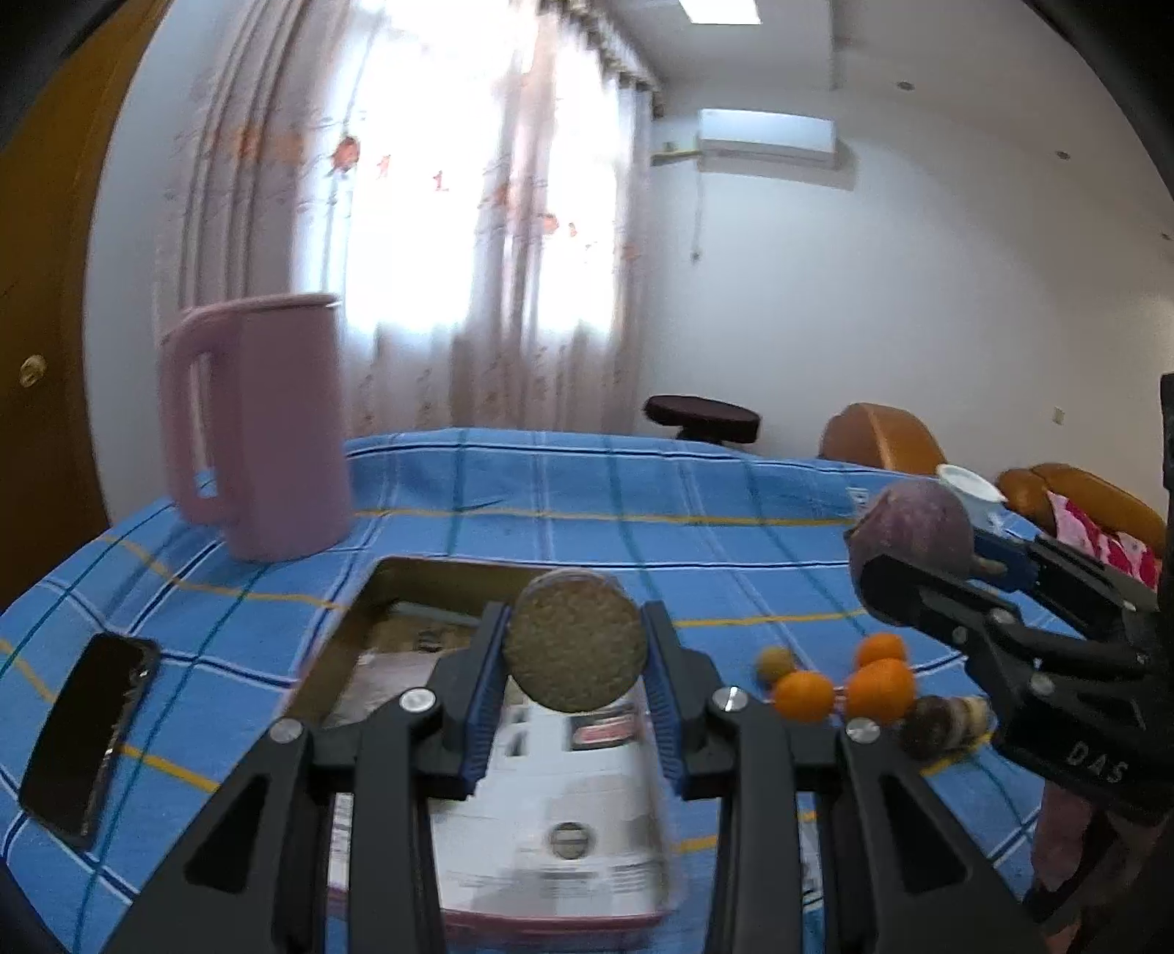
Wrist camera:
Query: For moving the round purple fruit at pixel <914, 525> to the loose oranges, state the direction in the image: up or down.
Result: down
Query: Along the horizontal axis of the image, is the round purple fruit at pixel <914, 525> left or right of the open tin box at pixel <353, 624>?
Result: right
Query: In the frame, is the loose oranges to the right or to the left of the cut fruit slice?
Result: right
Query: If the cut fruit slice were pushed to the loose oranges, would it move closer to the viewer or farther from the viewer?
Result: farther
